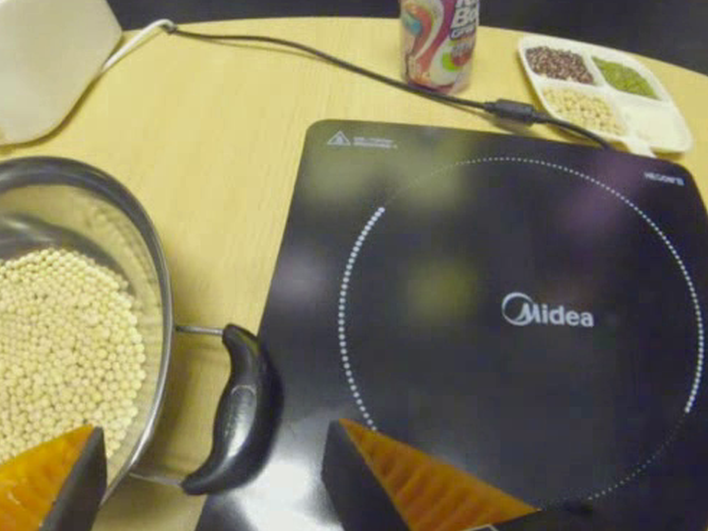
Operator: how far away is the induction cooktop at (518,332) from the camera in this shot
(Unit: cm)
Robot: approximately 21.5 centimetres
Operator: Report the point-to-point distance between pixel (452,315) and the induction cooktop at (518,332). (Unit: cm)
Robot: approximately 3.5 centimetres
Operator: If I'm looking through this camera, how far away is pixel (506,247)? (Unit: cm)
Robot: approximately 24.1 centimetres
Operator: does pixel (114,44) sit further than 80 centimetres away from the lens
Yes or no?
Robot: no
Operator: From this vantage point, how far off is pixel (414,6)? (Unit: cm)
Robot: approximately 31.5 centimetres
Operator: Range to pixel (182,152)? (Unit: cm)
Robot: approximately 35.4 centimetres
